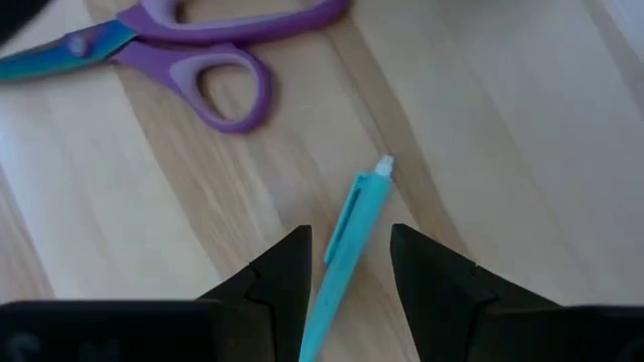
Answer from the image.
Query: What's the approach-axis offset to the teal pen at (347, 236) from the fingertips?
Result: approx. 0.015 metres
